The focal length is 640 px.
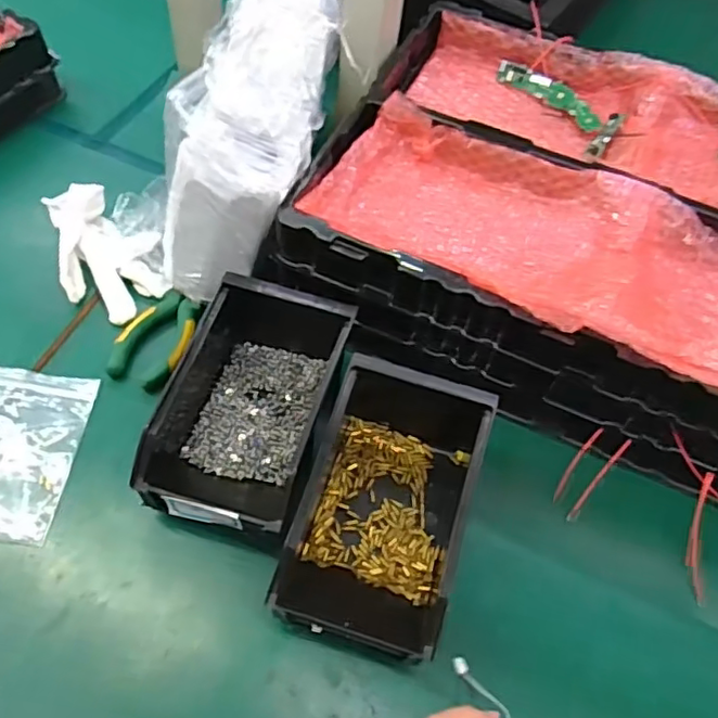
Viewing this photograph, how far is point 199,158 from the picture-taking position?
0.448 metres

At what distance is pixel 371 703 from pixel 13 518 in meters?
0.268

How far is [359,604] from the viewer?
41.6cm

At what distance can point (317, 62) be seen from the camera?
556 millimetres

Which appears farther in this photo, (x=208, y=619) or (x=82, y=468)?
(x=82, y=468)

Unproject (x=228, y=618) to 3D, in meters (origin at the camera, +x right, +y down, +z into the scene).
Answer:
(-0.084, 0.167, 0.412)

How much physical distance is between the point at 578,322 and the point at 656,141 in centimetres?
26.9

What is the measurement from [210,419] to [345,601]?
0.545ft

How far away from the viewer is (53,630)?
404mm

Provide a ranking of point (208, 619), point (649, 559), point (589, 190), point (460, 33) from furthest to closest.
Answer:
point (460, 33)
point (589, 190)
point (649, 559)
point (208, 619)

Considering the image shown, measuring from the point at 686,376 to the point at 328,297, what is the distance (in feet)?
0.848

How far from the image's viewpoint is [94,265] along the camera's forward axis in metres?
0.543

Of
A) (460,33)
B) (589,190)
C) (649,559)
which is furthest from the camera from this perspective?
(460,33)

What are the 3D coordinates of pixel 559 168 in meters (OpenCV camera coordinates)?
(0.159, -0.151, 0.513)

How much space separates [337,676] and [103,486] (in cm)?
20.9

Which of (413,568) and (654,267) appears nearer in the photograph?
(413,568)

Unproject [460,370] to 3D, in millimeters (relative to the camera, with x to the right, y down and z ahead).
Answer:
(79, 9, 501)

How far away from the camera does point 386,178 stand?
538mm

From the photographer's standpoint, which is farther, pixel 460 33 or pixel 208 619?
pixel 460 33

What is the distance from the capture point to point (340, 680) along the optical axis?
1.309 feet

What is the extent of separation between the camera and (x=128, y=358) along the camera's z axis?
51.1 cm

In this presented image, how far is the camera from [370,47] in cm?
56.5

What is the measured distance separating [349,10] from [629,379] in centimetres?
37.5
